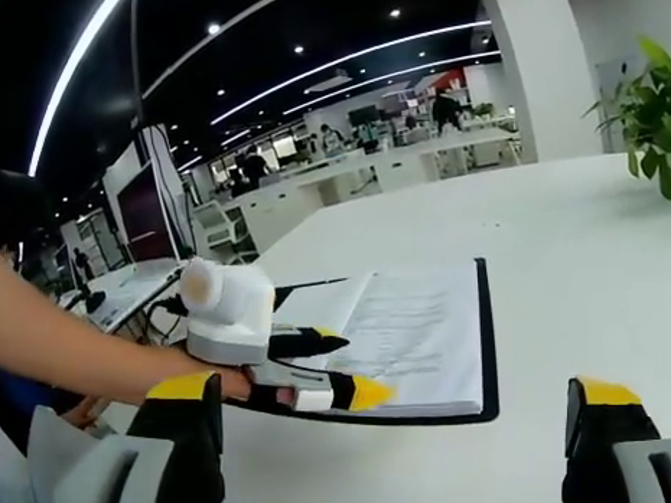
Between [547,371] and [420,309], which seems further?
[420,309]

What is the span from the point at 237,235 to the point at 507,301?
10.716 ft

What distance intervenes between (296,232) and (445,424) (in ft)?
3.035

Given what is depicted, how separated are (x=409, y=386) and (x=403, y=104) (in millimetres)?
5385

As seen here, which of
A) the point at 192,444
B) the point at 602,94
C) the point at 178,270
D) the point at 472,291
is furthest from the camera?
the point at 602,94

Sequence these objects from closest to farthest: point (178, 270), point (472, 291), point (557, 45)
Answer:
1. point (472, 291)
2. point (178, 270)
3. point (557, 45)

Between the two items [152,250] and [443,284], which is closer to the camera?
[443,284]

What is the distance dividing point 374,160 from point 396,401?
102.77 inches

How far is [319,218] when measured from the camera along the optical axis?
1.181 metres

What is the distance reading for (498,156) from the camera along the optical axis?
4.256 metres

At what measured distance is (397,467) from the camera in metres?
0.211

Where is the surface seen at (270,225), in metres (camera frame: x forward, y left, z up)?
(2.983, 0.651, 0.255)

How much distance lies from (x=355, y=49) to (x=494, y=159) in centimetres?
303.3

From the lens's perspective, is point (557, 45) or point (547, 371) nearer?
point (547, 371)

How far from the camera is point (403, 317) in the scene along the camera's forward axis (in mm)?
393

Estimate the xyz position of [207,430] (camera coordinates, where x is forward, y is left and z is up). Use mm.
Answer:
(74, 41, -53)

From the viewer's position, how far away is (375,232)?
801 mm

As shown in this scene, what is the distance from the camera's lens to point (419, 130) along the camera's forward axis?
3.997 metres

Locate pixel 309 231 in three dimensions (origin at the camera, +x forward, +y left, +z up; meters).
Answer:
(1.049, 0.090, 0.069)

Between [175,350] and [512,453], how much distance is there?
28.4 cm

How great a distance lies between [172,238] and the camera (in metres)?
0.613

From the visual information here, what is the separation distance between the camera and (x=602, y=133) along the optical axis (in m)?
1.922

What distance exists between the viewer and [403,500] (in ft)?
0.585
